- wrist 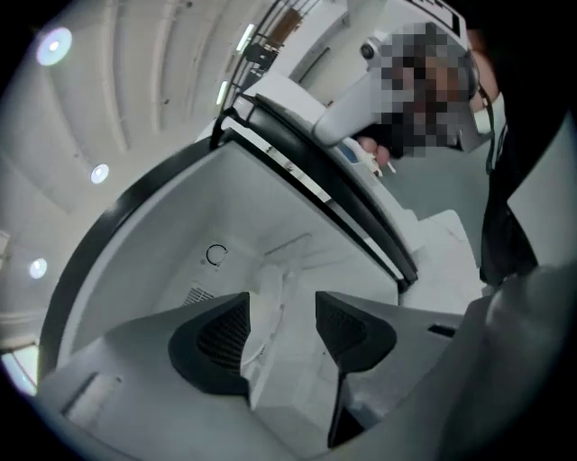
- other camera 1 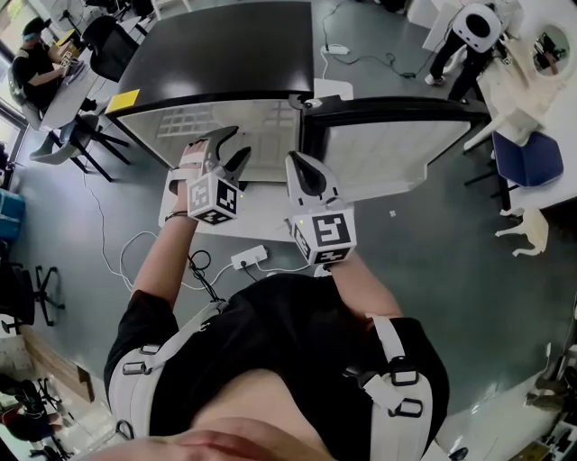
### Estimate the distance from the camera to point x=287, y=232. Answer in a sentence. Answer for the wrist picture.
From the look of it, point x=287, y=232 is 21.2 cm from the camera.

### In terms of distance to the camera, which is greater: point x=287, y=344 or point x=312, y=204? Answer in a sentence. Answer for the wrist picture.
Of the pair point x=287, y=344 and point x=312, y=204, the one farther out is point x=287, y=344.

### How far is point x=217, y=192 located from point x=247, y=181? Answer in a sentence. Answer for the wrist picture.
Going straight from point x=217, y=192 to point x=247, y=181 covers 5.1 cm.

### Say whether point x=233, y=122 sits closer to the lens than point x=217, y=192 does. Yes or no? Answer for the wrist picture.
Yes.

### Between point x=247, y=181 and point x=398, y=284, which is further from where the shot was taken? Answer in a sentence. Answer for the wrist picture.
For point x=398, y=284 versus point x=247, y=181, the deeper object is point x=398, y=284.

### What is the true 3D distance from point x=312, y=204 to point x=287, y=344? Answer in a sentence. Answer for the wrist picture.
The real-world distance between point x=312, y=204 and point x=287, y=344 is approximately 32.2 cm.

